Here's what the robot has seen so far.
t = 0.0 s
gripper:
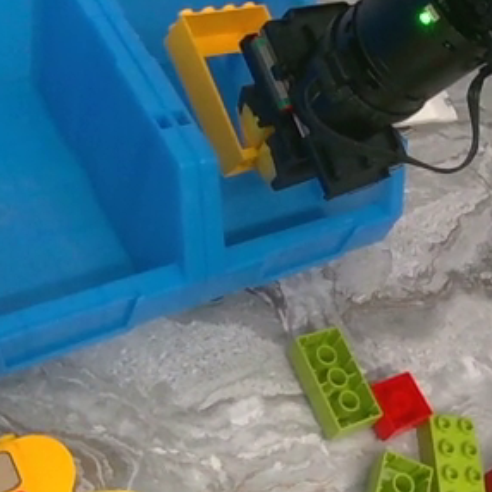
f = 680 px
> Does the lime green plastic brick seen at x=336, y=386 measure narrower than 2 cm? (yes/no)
No
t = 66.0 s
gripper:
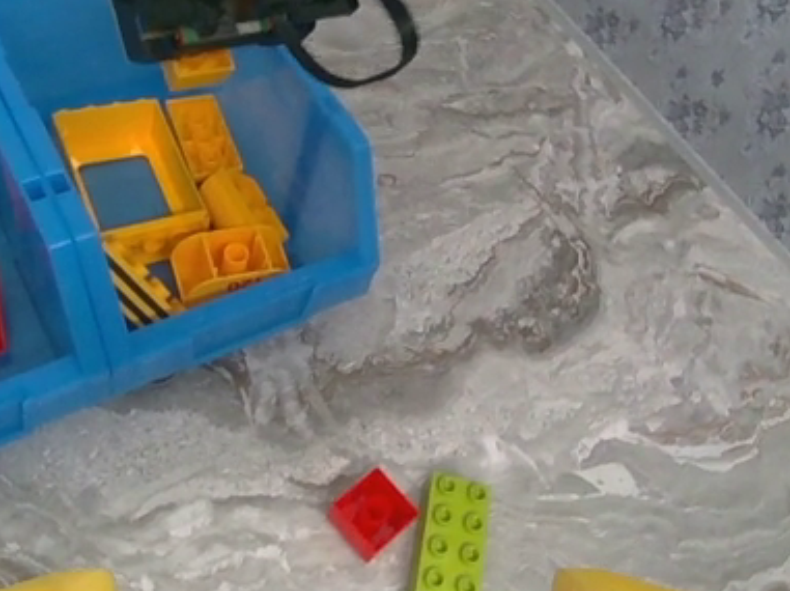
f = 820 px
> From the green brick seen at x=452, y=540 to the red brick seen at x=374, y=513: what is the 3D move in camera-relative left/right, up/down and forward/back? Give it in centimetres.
Left: 3.9 cm, then up: 1.3 cm, then forward: 0.1 cm
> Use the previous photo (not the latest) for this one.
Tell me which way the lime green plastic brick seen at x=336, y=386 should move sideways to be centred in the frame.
Left
